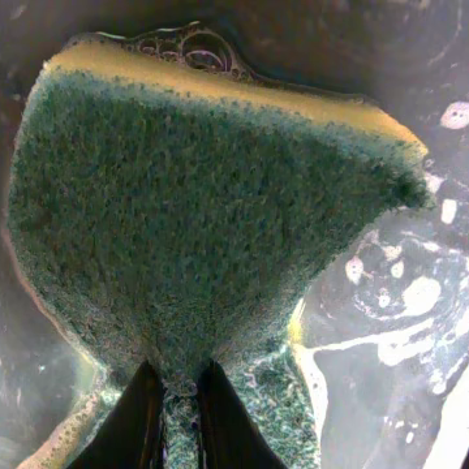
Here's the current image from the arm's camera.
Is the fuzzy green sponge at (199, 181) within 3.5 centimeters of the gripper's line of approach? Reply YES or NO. NO
